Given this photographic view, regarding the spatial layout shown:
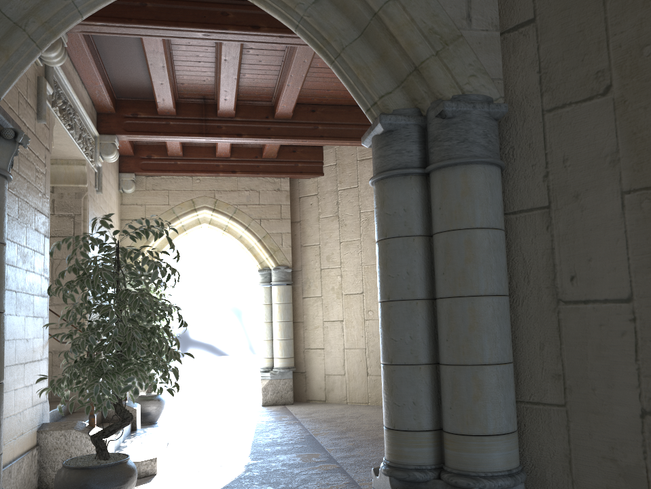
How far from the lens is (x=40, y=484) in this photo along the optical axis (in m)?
3.69

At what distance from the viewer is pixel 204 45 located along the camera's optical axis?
511 centimetres

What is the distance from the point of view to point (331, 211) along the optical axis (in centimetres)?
782

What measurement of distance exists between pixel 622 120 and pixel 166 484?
335 cm

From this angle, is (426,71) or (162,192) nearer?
(426,71)

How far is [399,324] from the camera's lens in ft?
7.12

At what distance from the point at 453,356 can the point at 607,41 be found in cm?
115

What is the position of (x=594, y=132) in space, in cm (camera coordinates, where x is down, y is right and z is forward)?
(-37, 88, 198)

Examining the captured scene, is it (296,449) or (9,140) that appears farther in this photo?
(296,449)

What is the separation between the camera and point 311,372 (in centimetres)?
776

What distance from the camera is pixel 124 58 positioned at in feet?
17.2

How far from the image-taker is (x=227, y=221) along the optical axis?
783 cm

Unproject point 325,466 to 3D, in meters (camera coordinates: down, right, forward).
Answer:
(1.55, 0.00, 4.15)

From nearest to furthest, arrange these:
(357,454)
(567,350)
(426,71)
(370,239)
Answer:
1. (567,350)
2. (426,71)
3. (357,454)
4. (370,239)

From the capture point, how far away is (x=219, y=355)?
9.32 metres

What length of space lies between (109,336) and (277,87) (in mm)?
3606

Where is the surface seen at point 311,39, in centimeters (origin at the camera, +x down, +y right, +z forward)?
(-78, -5, 232)

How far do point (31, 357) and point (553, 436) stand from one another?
10.0 ft

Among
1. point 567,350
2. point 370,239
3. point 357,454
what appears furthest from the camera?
point 370,239

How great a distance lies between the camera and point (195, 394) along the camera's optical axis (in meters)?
9.17

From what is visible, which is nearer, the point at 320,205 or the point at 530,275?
the point at 530,275

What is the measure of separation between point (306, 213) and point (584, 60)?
6126 mm

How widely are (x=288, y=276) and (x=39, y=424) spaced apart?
4276mm
